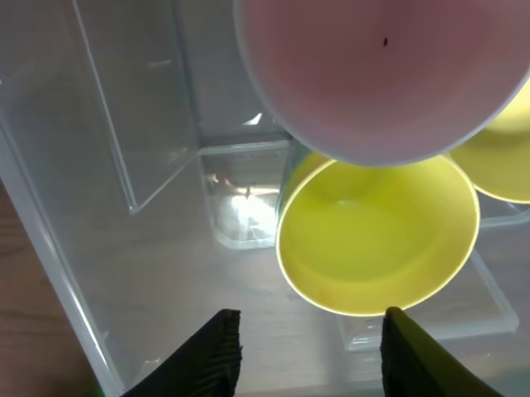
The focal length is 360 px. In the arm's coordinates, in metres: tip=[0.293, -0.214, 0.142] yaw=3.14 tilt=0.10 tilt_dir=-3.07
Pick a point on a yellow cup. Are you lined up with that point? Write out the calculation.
Yellow cup: at (380, 226)
Going straight down, the gripper lands at: (288, 234)
Error right in the image ~ 0.049 m
Error up in the image ~ -0.019 m (as if seen from straight overhead; perspective puts the point's pixel above the landing spot)
Image right, in the arm's axes = (cos(yaw), sin(yaw)) = (cos(3.14), sin(3.14)) = (-1.000, 0.002)
Image up, in the arm's axes = (-sin(yaw), cos(yaw)) = (-0.002, -1.000)
Move = error right * image right + error up * image up = 0.049 * (-1.000, 0.002) + (-0.019) * (-0.002, -1.000) = (-0.049, 0.019) m
Goal = tip + move = (0.293, -0.214) + (-0.049, 0.019) = (0.244, -0.195) m
Distance to move = sqrt((-0.049)**2 + 0.019**2) = 0.053 m
Lined up (within 0.02 m)? 0.053 >= 0.02, so no
